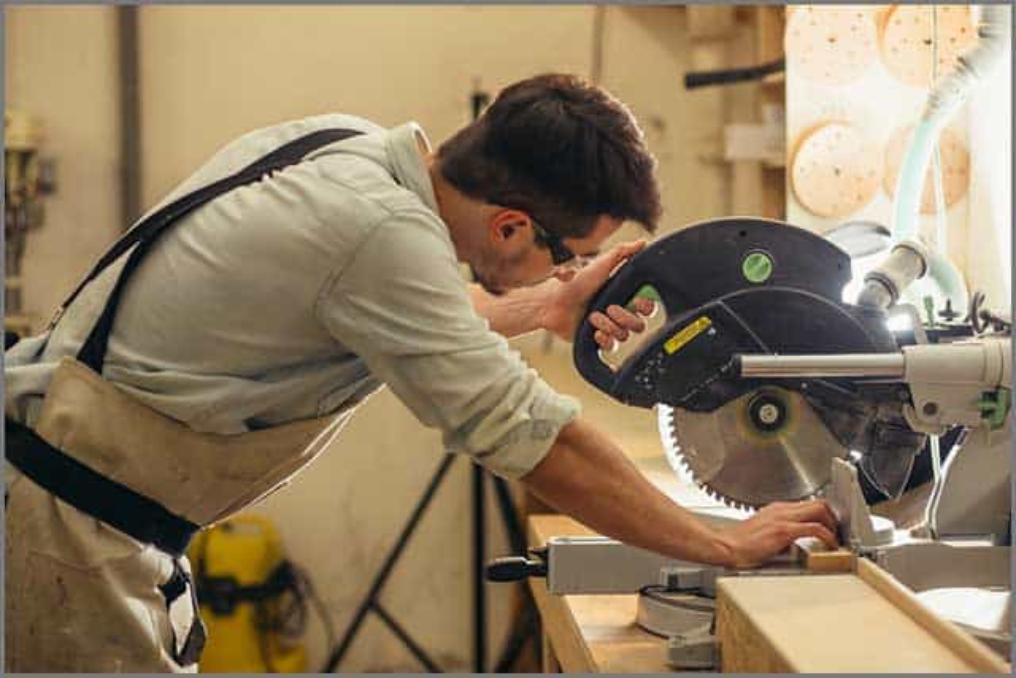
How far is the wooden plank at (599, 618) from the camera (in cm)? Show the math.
Edge pixels: (561, 515), (562, 673)
Physical size ≈ 15.6 cm
Size in the image = √((562 − 561)² + (673 − 515)²) = 158 px
Focal length ≈ 2120 px
Distance = focal length × physical size ÷ size in the image = 2120 × 15.6 ÷ 158 = 209.3 cm
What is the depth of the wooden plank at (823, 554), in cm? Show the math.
Edge pixels: (792, 547), (853, 570)
Physical size ≈ 6.0 cm
Size in the image = √((853 − 792)² + (570 − 547)²) = 65 px
Distance = focal length × physical size ÷ size in the image = 2120 × 6.0 ÷ 65 = 195.7 cm
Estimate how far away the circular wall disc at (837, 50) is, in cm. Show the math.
Edge pixels: (784, 45), (877, 45)
Physical size ≈ 13.7 cm
Size in the image = 877 − 784 = 93 px
Distance = focal length × physical size ÷ size in the image = 2120 × 13.7 ÷ 93 = 312.3 cm
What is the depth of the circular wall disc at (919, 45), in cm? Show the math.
Edge pixels: (878, 37), (976, 37)
Physical size ≈ 13.9 cm
Size in the image = 976 − 878 = 98 px
Distance = focal length × physical size ÷ size in the image = 2120 × 13.9 ÷ 98 = 300.7 cm
